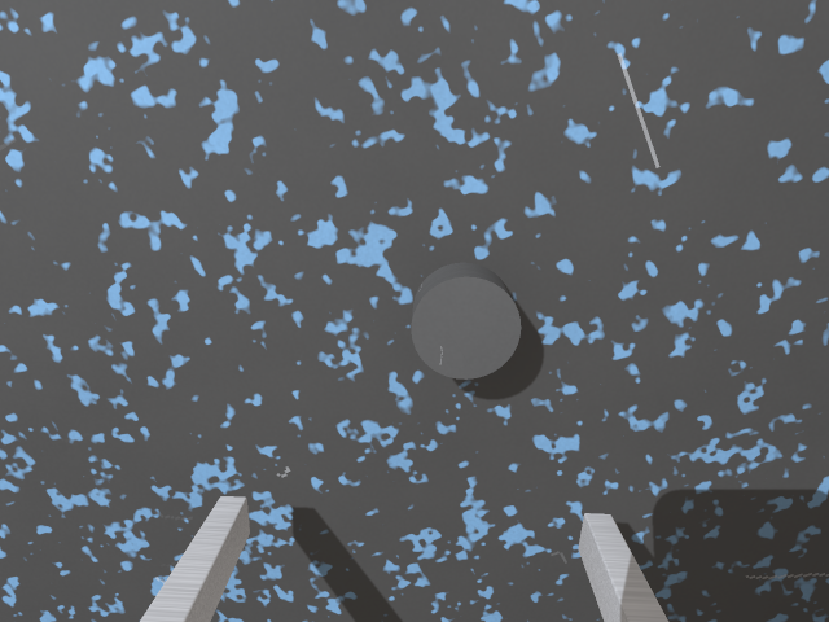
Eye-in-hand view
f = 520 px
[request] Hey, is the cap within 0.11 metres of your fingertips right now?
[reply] yes
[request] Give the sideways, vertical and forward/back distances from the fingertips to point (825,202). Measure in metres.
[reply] right: 0.079 metres, up: 0.063 metres, forward: 0.017 metres
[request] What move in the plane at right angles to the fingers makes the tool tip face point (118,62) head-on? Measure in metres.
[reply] left: 0.055 metres, up: 0.088 metres
